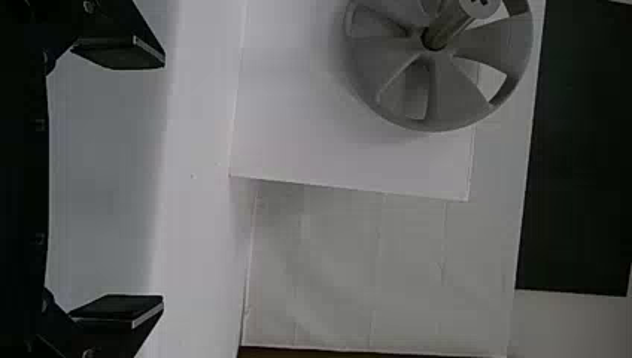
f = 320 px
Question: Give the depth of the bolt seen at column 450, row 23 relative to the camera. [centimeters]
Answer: 41.7 centimeters

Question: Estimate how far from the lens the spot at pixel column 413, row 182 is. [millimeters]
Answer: 538 millimeters

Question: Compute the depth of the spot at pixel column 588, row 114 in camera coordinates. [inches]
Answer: 50.9 inches

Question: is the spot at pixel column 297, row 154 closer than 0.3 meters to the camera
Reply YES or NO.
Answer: NO

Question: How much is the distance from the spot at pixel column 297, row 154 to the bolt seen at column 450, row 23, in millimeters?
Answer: 282 millimeters

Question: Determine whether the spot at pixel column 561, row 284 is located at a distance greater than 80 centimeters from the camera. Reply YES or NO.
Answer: YES

